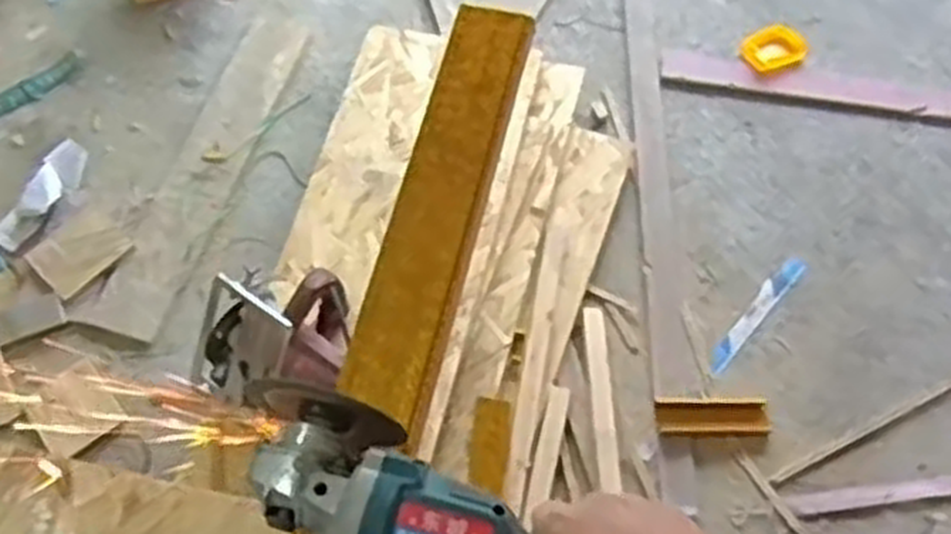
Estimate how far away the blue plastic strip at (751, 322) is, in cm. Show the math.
Edges: (800, 259), (710, 368)
True size: about 21.2 cm
Apparent size = sqrt((800 - 710)^2 + (368 - 259)^2) = 141 px
Focal length: about 990 px
Distance = focal length * true size / apparent size = 990 * 21.2 / 141 = 148.9 cm
